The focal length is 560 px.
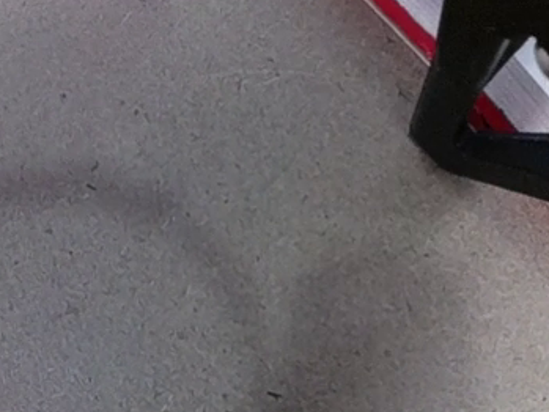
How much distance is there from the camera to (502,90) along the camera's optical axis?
0.130 m

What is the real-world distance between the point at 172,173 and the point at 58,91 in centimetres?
3.4

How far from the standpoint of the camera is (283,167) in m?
0.120

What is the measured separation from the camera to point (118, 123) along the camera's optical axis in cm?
11.9

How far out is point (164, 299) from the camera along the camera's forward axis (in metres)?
0.108

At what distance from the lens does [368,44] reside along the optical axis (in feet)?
0.436

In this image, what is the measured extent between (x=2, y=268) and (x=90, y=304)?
0.021 meters

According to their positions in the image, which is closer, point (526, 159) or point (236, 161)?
point (526, 159)

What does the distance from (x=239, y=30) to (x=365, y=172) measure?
4.6 centimetres

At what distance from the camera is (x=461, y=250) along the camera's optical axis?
0.391ft

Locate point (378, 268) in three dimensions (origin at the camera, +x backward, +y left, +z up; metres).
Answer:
(-0.116, -0.022, -0.013)

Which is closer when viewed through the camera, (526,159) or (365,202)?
(526,159)

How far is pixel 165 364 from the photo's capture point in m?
0.105

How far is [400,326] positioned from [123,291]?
0.189 feet

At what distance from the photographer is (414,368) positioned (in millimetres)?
110

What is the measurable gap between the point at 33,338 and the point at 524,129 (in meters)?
0.122

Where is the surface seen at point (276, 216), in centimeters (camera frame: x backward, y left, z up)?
(-11.7, 0.0, -0.2)

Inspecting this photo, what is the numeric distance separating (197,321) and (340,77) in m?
0.065

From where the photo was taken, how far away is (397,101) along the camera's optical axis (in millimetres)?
129

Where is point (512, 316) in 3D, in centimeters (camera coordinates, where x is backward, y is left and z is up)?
(-11.6, -5.4, -2.4)
